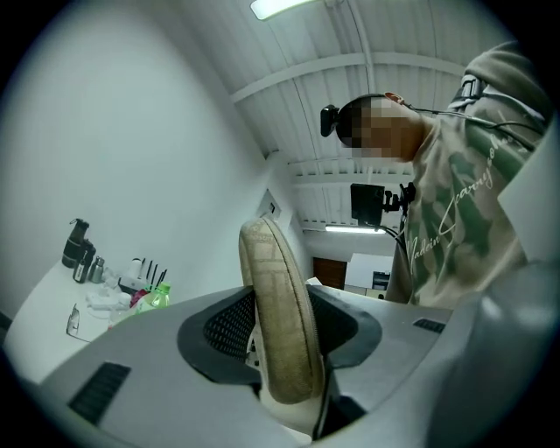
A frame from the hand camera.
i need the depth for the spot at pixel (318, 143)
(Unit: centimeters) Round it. 163
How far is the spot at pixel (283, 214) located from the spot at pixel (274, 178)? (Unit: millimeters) 586
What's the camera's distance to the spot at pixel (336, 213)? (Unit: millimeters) 2909
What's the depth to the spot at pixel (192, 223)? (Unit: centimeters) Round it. 102
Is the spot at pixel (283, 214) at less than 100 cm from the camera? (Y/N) N.
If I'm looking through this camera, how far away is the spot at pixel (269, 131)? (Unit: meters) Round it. 1.66
